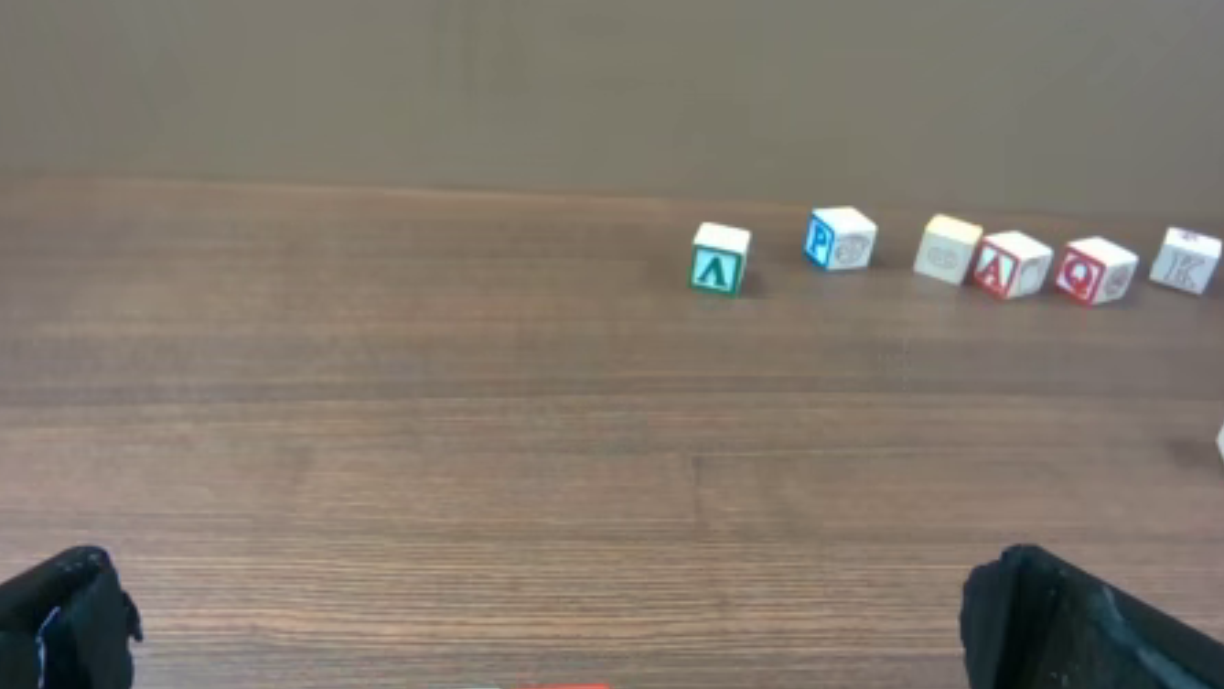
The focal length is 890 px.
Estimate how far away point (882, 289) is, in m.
0.527
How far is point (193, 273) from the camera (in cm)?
49.0
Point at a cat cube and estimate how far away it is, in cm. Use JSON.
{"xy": [838, 234], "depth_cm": 53.3}
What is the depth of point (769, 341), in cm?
46.9
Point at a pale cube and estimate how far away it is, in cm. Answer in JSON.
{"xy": [948, 245], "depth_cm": 53.8}
